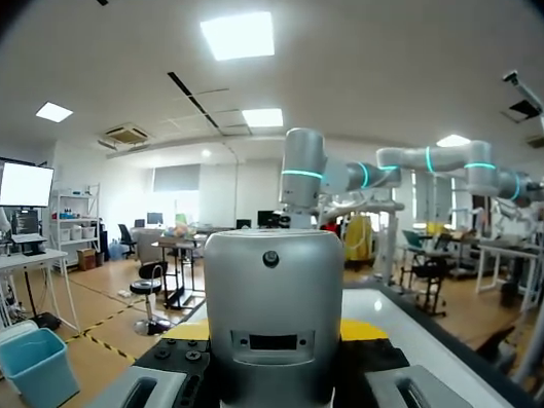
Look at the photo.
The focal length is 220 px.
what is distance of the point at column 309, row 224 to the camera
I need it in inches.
Close to 20.5 in.
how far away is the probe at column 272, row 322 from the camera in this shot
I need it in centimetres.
6.2 cm.
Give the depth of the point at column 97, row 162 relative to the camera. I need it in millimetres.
Close to 3758 mm.
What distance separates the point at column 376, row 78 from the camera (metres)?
2.004 m from the camera.
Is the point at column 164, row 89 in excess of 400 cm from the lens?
Nope
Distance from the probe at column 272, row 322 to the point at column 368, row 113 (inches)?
Estimated: 137.5 in.
